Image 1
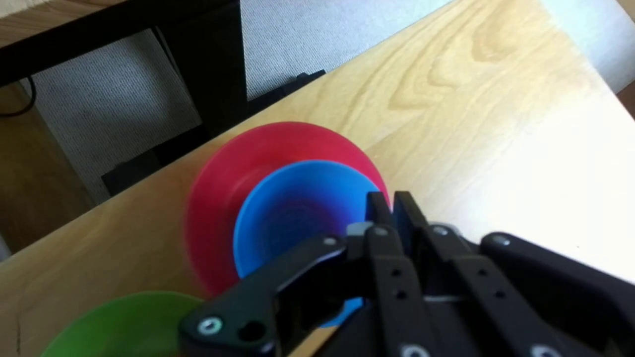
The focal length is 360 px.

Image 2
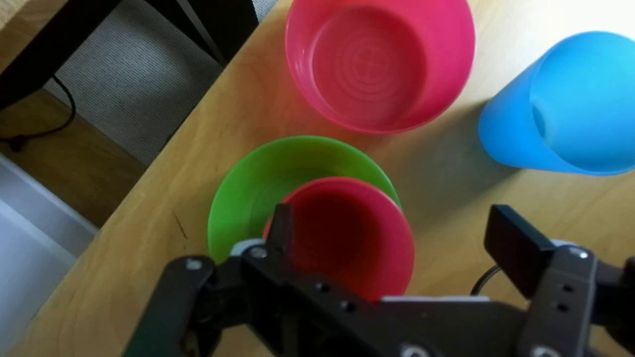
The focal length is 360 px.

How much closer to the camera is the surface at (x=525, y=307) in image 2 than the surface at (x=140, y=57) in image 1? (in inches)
30.3 in
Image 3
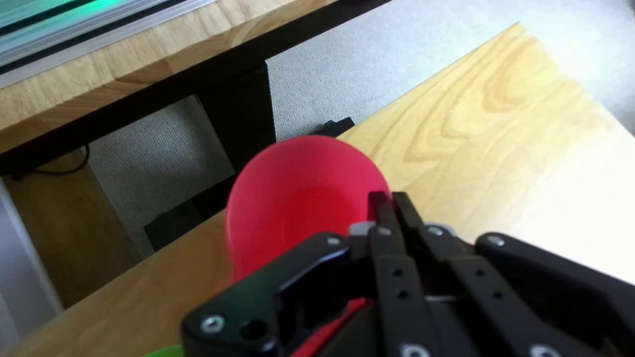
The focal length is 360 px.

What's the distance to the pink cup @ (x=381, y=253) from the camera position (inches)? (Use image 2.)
8.5 in
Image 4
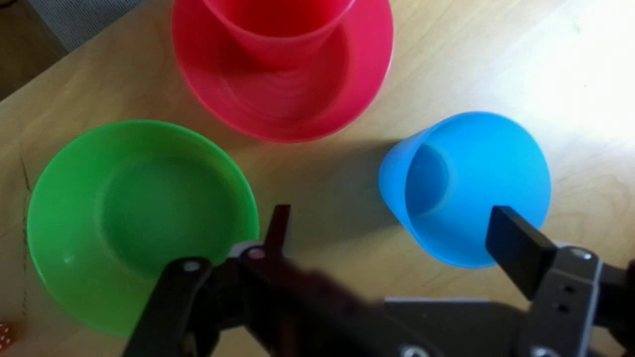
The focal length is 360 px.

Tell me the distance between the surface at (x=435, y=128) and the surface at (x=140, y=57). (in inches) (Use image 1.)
39.8 in
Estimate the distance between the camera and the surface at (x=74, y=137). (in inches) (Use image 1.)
38.5 in
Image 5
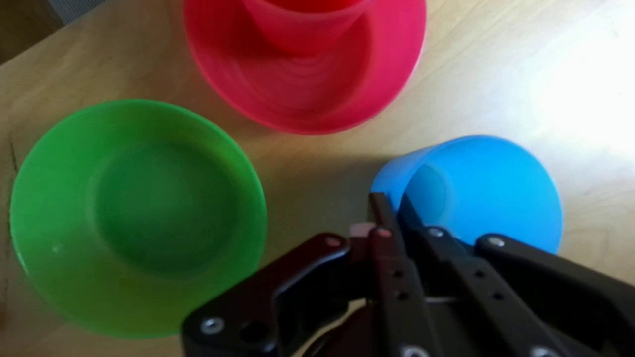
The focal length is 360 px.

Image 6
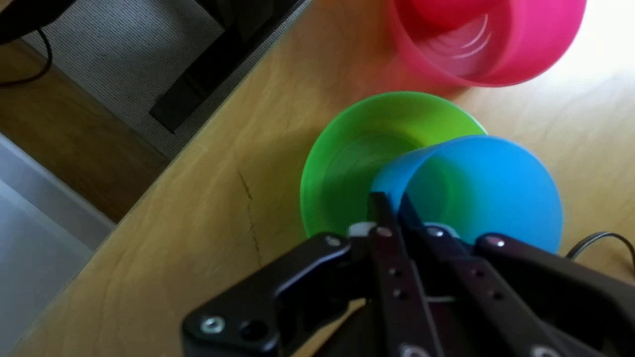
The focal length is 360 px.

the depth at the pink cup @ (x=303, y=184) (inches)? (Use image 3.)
7.5 in
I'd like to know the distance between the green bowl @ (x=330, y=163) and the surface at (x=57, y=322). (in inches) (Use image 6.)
7.8 in
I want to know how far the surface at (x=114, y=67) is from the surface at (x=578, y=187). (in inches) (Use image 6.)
41.3 in
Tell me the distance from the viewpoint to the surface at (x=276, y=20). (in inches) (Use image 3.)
15.3 in
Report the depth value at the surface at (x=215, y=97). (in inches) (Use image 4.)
8.5 in
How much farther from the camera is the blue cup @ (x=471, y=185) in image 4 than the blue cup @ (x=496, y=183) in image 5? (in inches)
1.8 in
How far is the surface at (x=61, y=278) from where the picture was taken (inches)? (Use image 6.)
29.3 in
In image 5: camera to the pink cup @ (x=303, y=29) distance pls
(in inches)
6.1 in
